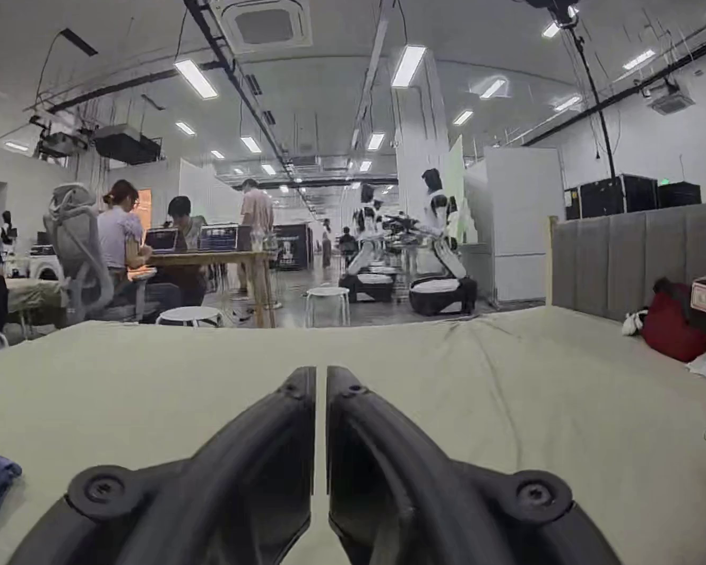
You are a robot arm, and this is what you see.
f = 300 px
At what distance from the camera does point x=470, y=91 appear? Give it in m. Tell me briefly.

Estimated at 5.96 m.

How far does point x=180, y=248 lie from the point of view of this shot? Give it in m. Tell me briefly.

Close to 2.03 m.

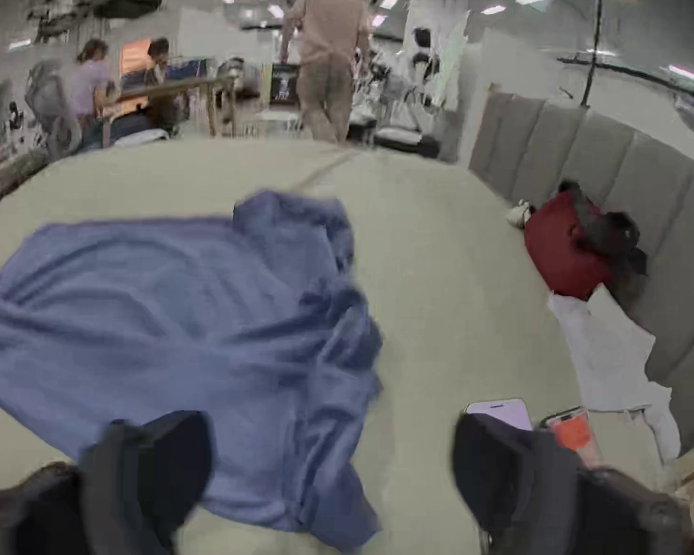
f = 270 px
At what distance from the camera does the blue shirt at x=176, y=319 appear? Give it in m. Tell me briefly.

Estimated at 0.23 m.

How far does point x=396, y=271 lie from the point of view of this shot? Give it in m. Tell me briefly.

Close to 0.35 m.

